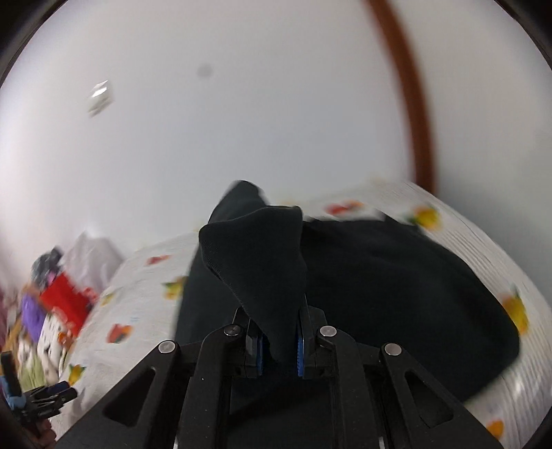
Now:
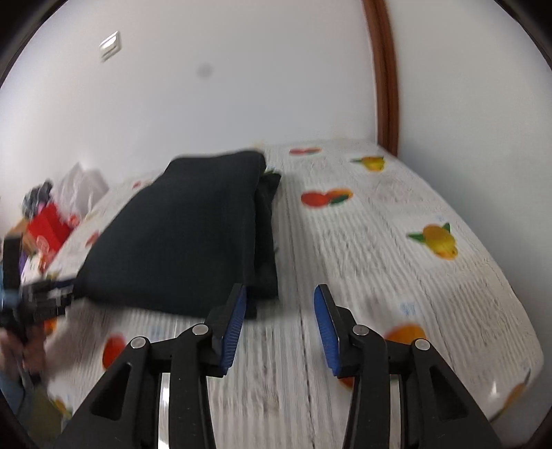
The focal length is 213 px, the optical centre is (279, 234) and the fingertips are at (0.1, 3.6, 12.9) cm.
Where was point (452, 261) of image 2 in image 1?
[525, 335]
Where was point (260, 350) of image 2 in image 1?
out of view
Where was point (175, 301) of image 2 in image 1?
out of view
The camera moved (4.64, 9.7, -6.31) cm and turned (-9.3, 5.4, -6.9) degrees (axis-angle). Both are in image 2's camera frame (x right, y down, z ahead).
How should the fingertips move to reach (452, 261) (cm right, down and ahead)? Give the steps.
In image 1: (525, 335)
Lens distortion: too large to triangulate
Depth: about 19.0 cm
Right of the camera: about 20.7 cm
Down from the camera: about 3.3 cm
Offset = (right, down, depth) - fingertips = (20.7, 3.3, 19.0) - (0.1, 3.6, 12.9) = (20.6, -0.3, 6.1) cm
If I closed now, would that point be between the fingertips? no
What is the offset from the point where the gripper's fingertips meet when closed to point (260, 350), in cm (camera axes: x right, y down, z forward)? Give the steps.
In image 1: out of view, so can't triangulate
Depth: about 16.0 cm
Right of the camera: about -1.6 cm
Down from the camera: about 9.8 cm
Offset = (right, down, depth) - fingertips = (-1.6, 9.8, 16.0) - (0.1, 3.6, 12.9) = (-1.7, 6.2, 3.1) cm
If I closed now, would that point be between the fingertips? no
